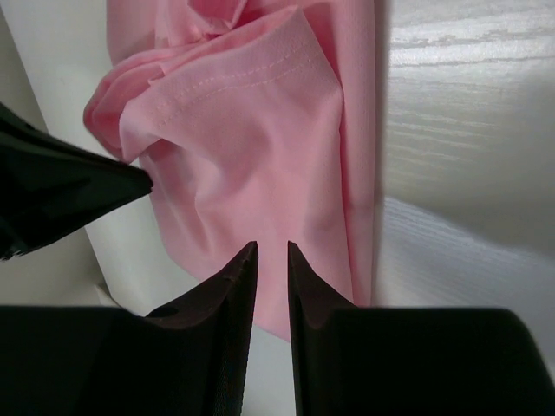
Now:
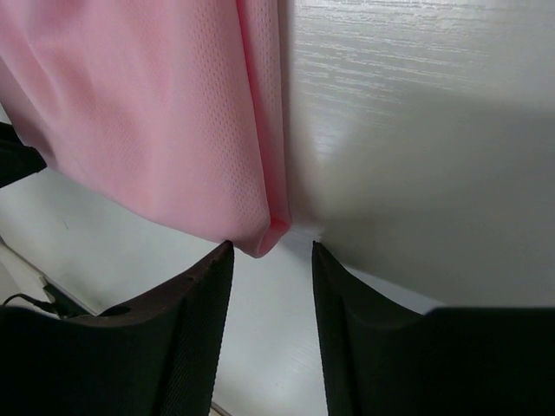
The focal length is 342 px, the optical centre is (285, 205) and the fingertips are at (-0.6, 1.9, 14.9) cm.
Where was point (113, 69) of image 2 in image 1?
[253, 230]
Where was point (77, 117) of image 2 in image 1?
[221, 257]
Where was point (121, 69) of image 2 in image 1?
[260, 232]
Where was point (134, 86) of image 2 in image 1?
[268, 243]
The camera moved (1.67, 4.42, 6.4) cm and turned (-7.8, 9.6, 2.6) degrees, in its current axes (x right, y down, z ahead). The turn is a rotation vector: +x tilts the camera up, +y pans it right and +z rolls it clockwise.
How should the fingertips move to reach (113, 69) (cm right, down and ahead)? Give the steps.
Same point in image 1: (253, 230)
Lens distortion: small
Corrected for the turn = (253, 230) rotated by (7.8, -9.6, -2.6) degrees = (194, 186)
Parallax in y = 186 - 69 = 117 px
Pixels from centre = 186 - 205 = -19 px
Depth = (focal length · move down - pixels from centre · move ahead) / parallax = (342 · 4.42 - (-19) · 6.4) / 117 = (1511.64 - (-121.6)) / 117 = 1633.24 / 117 = 14.0 cm
Right of the camera = (x - centre x) · depth / focal length = (113 - 285) · 14.0 / 342 = -7.0 cm
Down from the camera = (y - centre y) · depth / focal length = (69 - 205) · 14.0 / 342 = -5.6 cm
From the fingertips = (right, down, depth) - fingertips = (-7.0, -5.6, 14.0) - (-0.6, 1.9, 14.9) = (-6.4, -7.5, -0.9) cm
Between the fingers? no
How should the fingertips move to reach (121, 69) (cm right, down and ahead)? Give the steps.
Same point in image 1: (260, 232)
Lens distortion: small
Corrected for the turn = (260, 232) rotated by (7.8, -9.6, -2.6) degrees = (201, 188)
Parallax in y = 188 - 69 = 119 px
Pixels from centre = 188 - 205 = -17 px
Depth = (focal length · move down - pixels from centre · move ahead) / parallax = (342 · 4.42 - (-17) · 6.4) / 119 = (1511.64 - (-108.8)) / 119 = 1620.44 / 119 = 13.6 cm
Right of the camera = (x - centre x) · depth / focal length = (121 - 285) · 13.6 / 342 = -6.5 cm
Down from the camera = (y - centre y) · depth / focal length = (69 - 205) · 13.6 / 342 = -5.4 cm
From the fingertips = (right, down, depth) - fingertips = (-6.5, -5.4, 13.6) - (-0.6, 1.9, 14.9) = (-5.9, -7.3, -1.3) cm
Between the fingers? no
